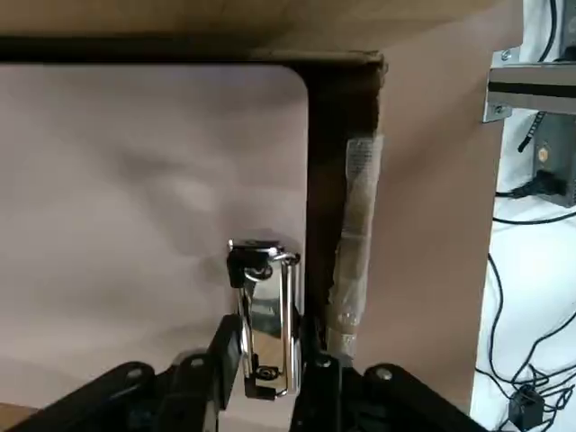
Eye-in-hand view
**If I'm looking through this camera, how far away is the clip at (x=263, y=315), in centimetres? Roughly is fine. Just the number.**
14

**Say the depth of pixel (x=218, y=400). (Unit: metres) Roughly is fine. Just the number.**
0.11

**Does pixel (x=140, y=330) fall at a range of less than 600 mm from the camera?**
yes

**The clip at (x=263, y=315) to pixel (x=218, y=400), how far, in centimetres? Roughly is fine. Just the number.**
4

